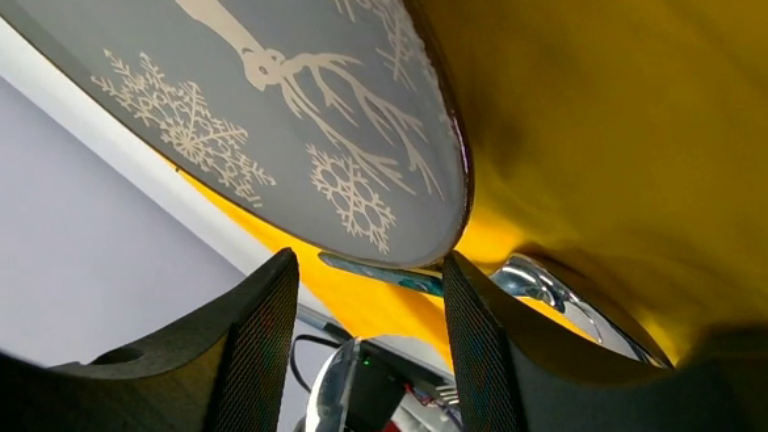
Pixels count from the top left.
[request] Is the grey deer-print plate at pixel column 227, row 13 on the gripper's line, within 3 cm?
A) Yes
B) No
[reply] B
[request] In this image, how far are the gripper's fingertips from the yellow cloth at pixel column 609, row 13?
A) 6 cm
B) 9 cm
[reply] B
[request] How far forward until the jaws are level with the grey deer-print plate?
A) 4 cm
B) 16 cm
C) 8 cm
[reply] A
